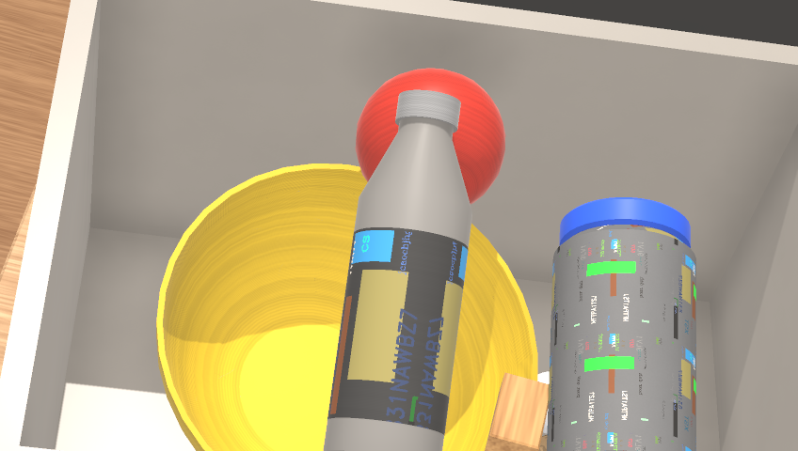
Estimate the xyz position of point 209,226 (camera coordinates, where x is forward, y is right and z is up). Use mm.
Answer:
(1001, -95, -1)

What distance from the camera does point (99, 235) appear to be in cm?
116.6

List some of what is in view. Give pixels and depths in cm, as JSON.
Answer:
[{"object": "jar", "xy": [623, 330], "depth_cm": 94.7}]

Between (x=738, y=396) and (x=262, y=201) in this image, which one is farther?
(x=738, y=396)

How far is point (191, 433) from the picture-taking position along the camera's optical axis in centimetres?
93.6

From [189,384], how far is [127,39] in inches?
7.23

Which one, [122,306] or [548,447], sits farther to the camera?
[122,306]

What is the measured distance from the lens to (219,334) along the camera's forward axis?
1.033 m

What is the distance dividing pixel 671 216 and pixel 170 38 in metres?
0.274

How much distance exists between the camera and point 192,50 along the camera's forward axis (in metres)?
1.040

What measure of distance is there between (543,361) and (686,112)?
0.602 feet

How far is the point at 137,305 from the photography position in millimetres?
1141

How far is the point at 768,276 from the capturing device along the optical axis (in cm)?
108.9

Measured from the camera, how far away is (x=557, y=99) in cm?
106.0

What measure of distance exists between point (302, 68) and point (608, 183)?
191 millimetres

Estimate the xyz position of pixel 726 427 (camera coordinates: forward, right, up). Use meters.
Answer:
(1.134, 0.187, -0.116)

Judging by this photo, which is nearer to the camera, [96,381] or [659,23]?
[96,381]

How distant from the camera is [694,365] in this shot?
3.159 ft
